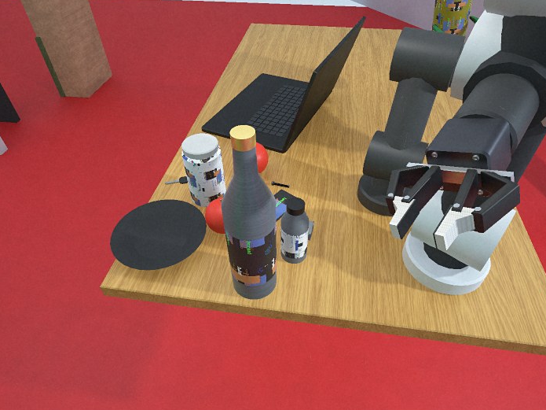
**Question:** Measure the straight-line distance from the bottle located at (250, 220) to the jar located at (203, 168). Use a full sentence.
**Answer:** The distance separating the bottle located at (250, 220) and the jar located at (203, 168) is roughly 25.1 cm.

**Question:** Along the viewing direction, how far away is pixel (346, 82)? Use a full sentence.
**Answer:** Pixel (346, 82) is at a depth of 117.7 cm.

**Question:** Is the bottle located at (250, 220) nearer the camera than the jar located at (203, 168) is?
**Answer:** yes

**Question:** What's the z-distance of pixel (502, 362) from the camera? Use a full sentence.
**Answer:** The distance from the camera to pixel (502, 362) is 139.5 cm.

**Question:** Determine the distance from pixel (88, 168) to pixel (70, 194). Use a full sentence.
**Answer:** The actual distance between pixel (88, 168) and pixel (70, 194) is close to 23.4 cm.

